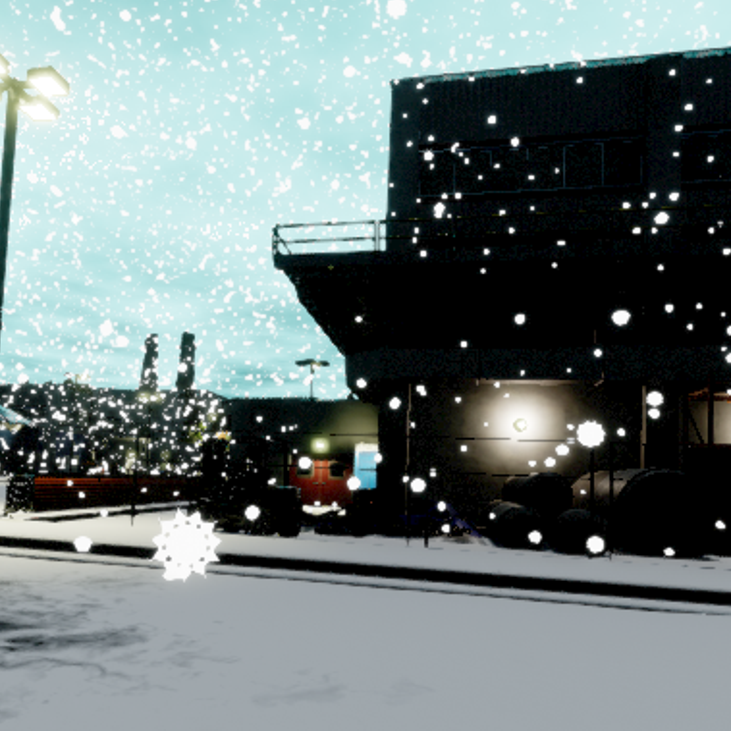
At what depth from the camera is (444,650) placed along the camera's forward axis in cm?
537

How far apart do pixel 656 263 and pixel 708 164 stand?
458 centimetres

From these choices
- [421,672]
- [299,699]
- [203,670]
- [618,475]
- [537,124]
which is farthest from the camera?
[537,124]

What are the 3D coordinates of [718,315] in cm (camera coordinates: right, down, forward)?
(1051, -130, 2012)

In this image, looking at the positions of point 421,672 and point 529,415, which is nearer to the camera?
point 421,672

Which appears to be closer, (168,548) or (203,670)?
(168,548)

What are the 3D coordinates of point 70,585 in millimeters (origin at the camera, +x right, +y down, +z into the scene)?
(-3726, 2789, 7169)

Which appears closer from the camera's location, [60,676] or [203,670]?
[60,676]

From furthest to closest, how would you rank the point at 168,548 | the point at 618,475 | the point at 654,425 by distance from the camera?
the point at 654,425 → the point at 618,475 → the point at 168,548

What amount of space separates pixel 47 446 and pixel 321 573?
65.5 m

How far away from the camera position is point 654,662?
550cm

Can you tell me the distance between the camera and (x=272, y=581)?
8340 millimetres

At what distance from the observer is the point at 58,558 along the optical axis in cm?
900

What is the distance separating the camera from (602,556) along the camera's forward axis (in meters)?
13.2

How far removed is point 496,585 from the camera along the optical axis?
28.2ft

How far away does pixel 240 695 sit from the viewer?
3.87 m

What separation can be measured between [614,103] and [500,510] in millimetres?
14321

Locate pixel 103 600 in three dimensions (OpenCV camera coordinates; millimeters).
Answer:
(-2956, 2663, 6413)

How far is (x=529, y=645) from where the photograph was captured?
5.75 meters

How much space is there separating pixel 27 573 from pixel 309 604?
4.02 metres

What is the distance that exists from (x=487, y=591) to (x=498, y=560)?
2067 mm

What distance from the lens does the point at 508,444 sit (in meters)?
20.1

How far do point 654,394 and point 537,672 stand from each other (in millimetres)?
4548
